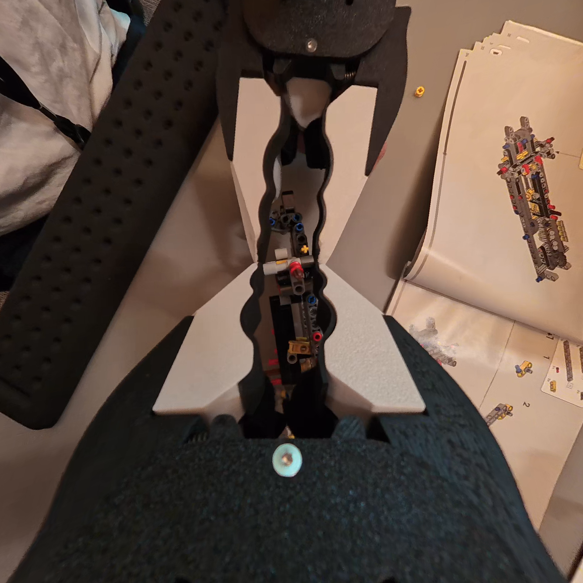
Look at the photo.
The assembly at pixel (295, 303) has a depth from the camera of 17.4 centimetres.
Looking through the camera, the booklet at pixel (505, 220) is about 21.9 centimetres away.
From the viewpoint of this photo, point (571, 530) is 21.7 centimetres away.
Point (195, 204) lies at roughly 25.3 centimetres from the camera.
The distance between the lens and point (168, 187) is 24.4 centimetres.
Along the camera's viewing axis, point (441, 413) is 6.2 centimetres out.
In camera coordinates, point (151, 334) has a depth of 25.1 centimetres.
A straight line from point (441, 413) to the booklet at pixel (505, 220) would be 23.9 centimetres long.
